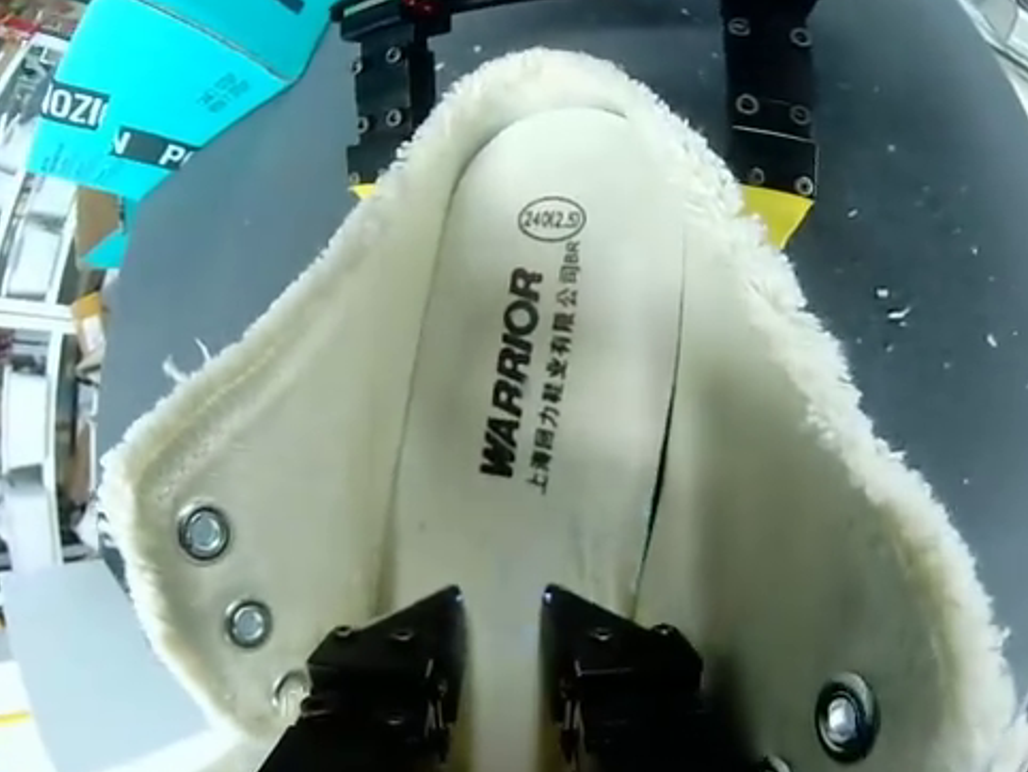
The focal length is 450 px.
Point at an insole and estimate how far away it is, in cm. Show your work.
Location: (549, 335)
Opposite edges: (403, 437), (656, 479)
Apparent size = √((656 - 403)² + (479 - 437)²) = 256 px
Real size ≈ 6.2 cm
Depth = focal length · real size / apparent size = 450 · 6.2 / 256 = 10.9 cm
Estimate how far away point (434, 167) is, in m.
0.094
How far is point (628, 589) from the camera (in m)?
0.097
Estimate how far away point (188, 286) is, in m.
0.210
